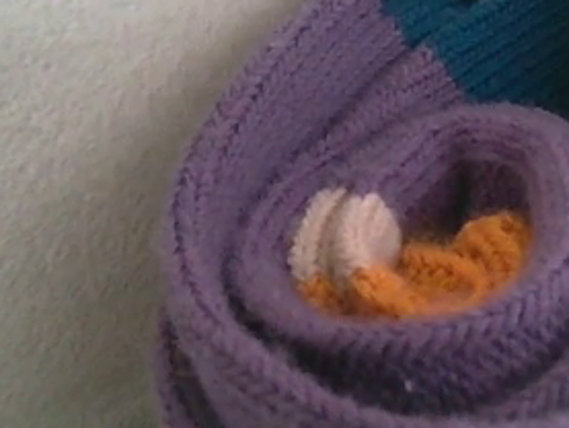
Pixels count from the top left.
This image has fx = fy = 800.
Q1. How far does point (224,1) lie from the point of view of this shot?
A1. Its depth is about 9 cm.

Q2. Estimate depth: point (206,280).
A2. The depth is 6 cm.

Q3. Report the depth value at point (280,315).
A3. I'd estimate 6 cm.

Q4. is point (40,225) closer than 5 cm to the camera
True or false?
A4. False

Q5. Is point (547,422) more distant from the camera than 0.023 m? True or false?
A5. True

